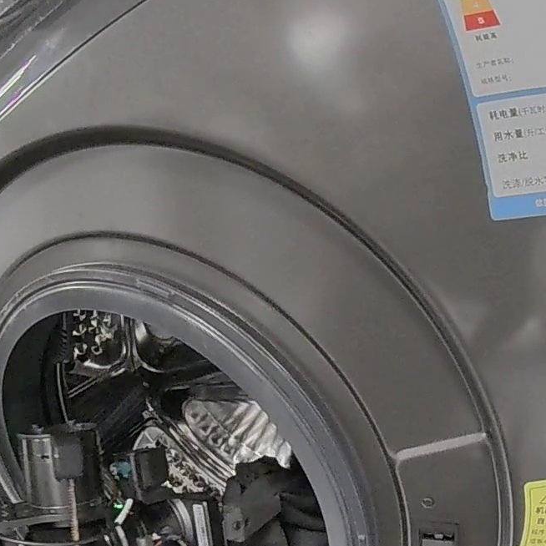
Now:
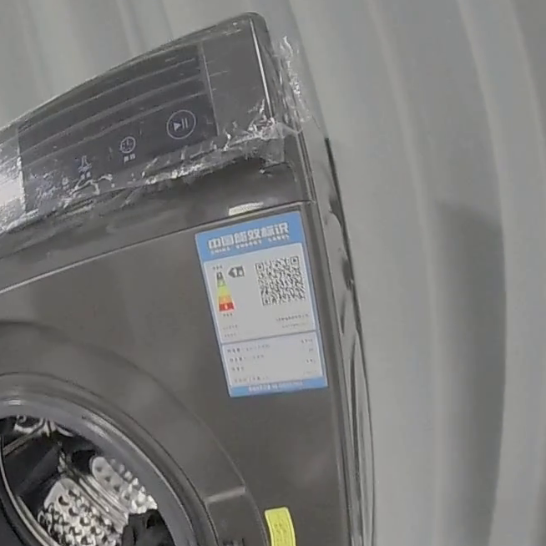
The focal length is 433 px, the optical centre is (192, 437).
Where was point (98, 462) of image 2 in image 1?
[195, 406]
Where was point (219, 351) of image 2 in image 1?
[471, 116]
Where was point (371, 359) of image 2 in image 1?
out of view
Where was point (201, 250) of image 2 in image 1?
out of view
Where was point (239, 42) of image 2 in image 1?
out of view
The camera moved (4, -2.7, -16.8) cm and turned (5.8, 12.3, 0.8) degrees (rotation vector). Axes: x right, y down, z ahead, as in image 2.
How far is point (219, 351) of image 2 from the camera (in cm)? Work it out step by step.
Match in image 1: (471, 116)
Lens distortion: too large to triangulate
Depth by eye ~ 28.9 cm
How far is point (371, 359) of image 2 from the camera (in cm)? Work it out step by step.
Match in image 1: out of view, so can't triangulate
Depth by eye ~ 63.8 cm
